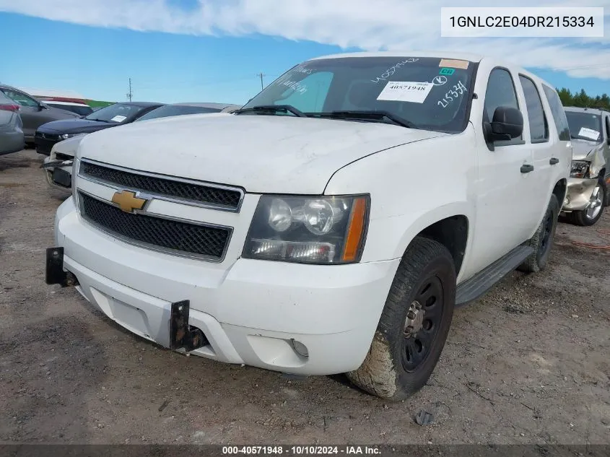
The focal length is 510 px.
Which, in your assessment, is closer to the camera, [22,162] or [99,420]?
[99,420]

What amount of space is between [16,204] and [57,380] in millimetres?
5145

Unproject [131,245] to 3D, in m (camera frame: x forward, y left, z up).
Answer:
(2.32, 0.79, -0.08)

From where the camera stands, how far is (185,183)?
213 cm

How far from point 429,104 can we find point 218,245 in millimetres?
1616

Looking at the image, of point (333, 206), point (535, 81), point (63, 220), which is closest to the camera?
point (333, 206)

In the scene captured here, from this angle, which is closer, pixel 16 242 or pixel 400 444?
pixel 400 444

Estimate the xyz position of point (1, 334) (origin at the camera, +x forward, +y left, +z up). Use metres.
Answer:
(3.09, 1.85, -0.65)

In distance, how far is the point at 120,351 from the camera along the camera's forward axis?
2965 millimetres

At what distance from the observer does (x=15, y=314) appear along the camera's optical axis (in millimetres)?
3385

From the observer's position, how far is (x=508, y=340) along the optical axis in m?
3.42

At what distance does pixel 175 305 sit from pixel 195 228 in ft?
1.07

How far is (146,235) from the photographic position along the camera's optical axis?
226 centimetres

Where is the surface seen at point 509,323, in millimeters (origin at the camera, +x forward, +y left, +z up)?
(3740, -1508, -698)

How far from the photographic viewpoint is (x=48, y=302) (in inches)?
142

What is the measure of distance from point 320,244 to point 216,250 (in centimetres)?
43

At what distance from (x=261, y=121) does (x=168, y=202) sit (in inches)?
35.3

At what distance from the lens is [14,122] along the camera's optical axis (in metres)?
8.67

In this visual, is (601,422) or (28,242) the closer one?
(601,422)

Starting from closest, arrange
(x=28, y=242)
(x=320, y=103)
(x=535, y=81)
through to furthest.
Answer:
(x=320, y=103) → (x=535, y=81) → (x=28, y=242)

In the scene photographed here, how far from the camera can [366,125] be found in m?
2.68

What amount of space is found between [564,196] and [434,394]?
10.9 ft

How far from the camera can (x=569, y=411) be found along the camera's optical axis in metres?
2.60
